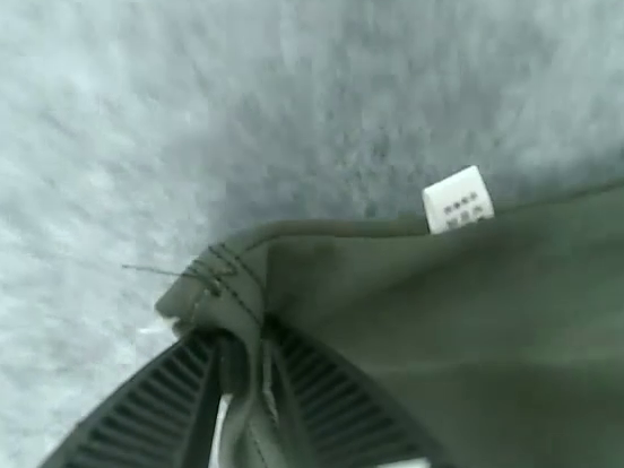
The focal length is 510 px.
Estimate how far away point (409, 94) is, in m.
0.135
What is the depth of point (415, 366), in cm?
13.8
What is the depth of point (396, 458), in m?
0.082
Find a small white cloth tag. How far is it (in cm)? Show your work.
Pixel: (458, 200)
Endpoints: (425, 209), (486, 190)
Apparent size = sqrt((486 - 425)^2 + (209 - 190)^2) = 64 px
Actual size: about 1.7 cm
Distance from the camera = focal length * actual size / apparent size = 510 * 1.7 / 64 = 13.5 cm
